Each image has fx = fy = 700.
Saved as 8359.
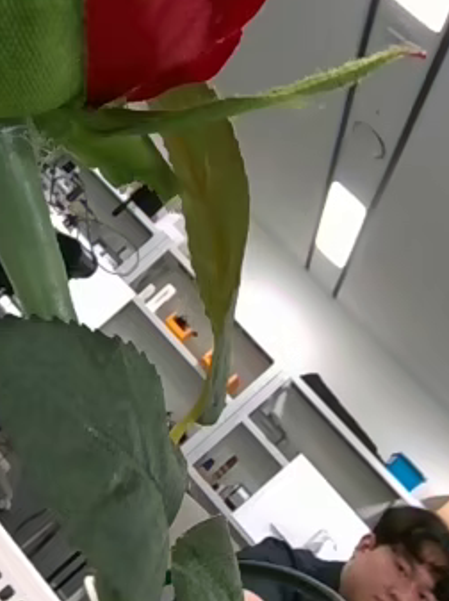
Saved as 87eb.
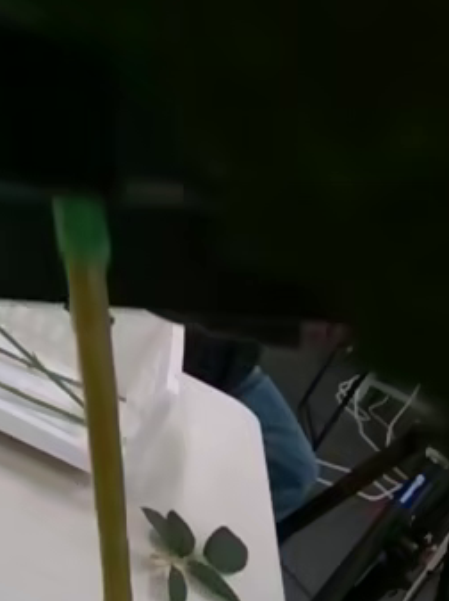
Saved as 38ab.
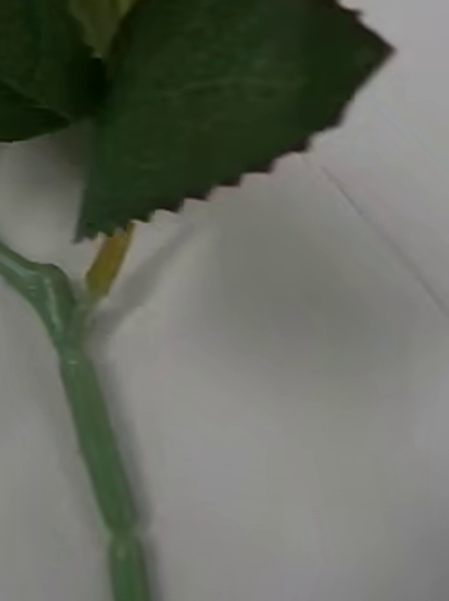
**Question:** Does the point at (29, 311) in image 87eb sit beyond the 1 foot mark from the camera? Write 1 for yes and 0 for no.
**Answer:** 1

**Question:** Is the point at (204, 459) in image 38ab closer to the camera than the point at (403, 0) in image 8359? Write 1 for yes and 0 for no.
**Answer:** 1

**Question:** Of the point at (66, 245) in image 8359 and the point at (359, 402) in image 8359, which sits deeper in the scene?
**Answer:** The point at (359, 402) in image 8359.

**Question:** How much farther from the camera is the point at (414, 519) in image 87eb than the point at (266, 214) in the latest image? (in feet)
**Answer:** 3 feet.

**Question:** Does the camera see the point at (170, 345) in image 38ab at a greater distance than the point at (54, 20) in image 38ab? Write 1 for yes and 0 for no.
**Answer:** 1

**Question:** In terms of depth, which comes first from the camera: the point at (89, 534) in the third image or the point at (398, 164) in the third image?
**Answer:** The point at (89, 534) in the third image.

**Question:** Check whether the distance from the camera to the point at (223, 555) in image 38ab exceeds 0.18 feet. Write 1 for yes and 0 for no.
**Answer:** 1

